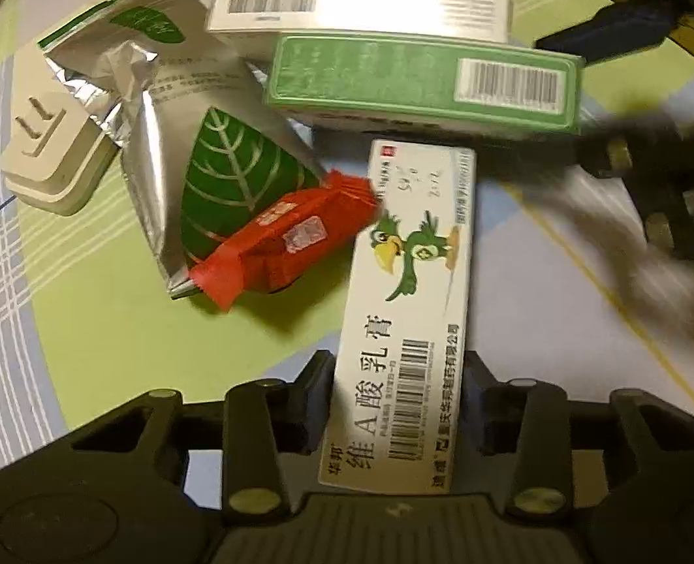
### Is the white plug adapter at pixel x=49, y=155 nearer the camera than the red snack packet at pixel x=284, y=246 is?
no

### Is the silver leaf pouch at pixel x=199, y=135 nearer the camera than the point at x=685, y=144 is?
no

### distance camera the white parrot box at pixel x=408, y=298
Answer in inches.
6.2 in

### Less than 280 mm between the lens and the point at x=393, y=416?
yes

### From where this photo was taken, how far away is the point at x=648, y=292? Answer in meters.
0.182 m

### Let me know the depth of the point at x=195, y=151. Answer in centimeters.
17.7 cm

